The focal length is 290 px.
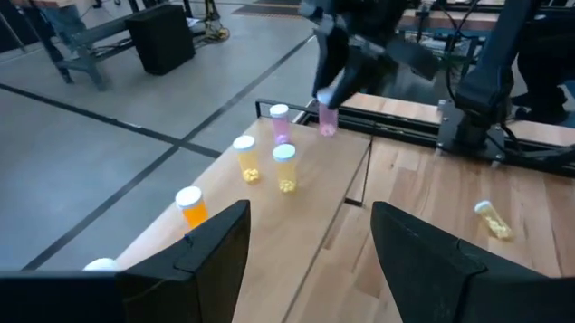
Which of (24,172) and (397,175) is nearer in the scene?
(397,175)

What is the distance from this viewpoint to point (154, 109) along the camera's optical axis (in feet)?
8.754

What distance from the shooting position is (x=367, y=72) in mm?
336

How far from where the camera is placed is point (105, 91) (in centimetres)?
300.7

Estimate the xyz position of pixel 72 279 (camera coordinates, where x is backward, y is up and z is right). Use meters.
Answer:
(-0.035, -0.014, -0.026)

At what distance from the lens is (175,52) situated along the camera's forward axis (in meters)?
3.291

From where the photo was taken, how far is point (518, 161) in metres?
0.570

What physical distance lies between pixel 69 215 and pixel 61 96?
190.3 centimetres

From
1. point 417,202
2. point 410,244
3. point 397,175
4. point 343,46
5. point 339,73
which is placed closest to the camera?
point 410,244

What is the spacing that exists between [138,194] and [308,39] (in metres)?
2.814

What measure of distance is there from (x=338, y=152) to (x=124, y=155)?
2166 millimetres

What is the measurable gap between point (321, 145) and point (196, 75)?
3.035 m

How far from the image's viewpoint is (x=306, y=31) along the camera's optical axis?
3.936 m

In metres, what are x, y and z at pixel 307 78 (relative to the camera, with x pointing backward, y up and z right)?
(-2.900, 0.821, 0.197)

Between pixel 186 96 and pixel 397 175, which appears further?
pixel 186 96

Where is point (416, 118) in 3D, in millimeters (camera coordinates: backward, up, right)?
(-727, 108, 323)

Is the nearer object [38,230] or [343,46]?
[343,46]

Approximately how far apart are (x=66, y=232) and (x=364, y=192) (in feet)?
5.944

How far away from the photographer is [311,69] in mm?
3033

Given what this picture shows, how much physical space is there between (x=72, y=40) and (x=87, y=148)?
1257mm

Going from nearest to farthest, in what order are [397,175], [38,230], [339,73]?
[339,73], [397,175], [38,230]

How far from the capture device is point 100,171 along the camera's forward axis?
2.052 meters

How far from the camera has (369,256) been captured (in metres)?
0.458
